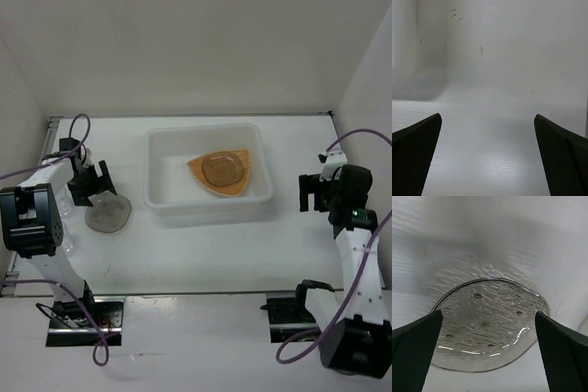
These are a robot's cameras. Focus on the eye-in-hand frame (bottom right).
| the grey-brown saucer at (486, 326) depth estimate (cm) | 19.8 |
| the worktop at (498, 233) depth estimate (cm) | 13.7 |
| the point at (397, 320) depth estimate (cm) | 16.5 |
